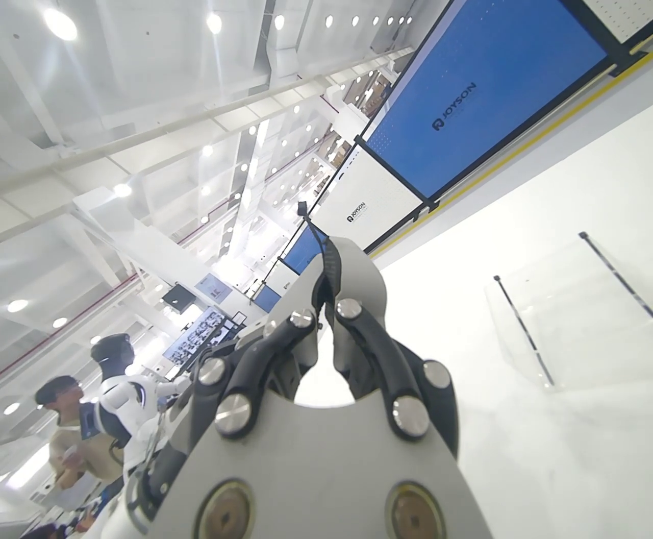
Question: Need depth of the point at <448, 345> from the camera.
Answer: 0.29 meters.

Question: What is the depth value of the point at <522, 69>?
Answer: 1.57 meters.

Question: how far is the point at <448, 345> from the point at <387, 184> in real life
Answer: 2.29 meters.

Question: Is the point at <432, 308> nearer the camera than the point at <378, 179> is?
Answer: Yep.

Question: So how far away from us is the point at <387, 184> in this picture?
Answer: 2.39 meters.

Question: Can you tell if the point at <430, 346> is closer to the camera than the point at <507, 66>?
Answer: Yep.

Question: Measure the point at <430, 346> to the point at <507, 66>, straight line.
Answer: 2.18 meters.

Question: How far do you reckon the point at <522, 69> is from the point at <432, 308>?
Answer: 2.14 meters.

